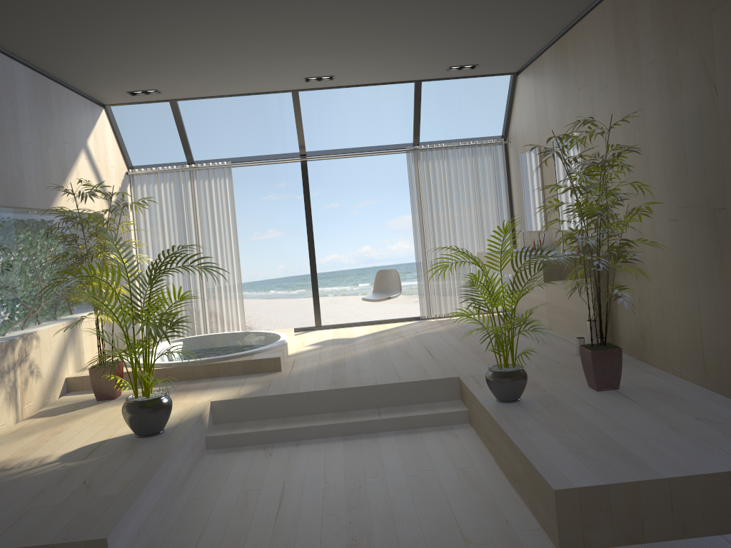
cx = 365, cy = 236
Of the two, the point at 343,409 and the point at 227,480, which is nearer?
the point at 227,480

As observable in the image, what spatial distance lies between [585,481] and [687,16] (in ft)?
8.95

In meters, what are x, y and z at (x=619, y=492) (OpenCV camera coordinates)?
(1.06, 1.07, 2.63)

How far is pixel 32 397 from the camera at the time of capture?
477 cm

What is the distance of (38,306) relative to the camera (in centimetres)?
510

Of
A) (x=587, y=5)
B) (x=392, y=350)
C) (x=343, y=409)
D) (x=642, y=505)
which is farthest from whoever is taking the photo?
(x=392, y=350)

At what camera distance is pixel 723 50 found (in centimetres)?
340

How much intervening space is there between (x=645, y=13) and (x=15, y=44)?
14.7 feet

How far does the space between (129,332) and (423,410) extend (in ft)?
13.0

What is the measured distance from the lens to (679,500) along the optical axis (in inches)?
104

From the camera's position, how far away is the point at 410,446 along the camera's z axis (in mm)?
4060

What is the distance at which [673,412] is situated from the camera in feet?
11.4

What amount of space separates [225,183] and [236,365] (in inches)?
107

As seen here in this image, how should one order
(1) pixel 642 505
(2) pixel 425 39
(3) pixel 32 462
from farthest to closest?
(2) pixel 425 39 → (3) pixel 32 462 → (1) pixel 642 505

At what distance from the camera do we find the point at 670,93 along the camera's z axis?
3961 mm

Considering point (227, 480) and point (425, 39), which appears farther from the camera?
point (425, 39)

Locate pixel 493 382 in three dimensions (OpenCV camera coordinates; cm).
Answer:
(79, 90, 388)

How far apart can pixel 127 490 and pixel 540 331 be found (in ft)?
8.02

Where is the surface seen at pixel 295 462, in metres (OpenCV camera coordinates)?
(-0.44, 1.42, 3.96)

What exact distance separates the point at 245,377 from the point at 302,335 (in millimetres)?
2006

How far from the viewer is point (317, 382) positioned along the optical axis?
493 cm

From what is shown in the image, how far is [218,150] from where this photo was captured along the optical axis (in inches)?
681

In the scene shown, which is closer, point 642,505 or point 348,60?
point 642,505
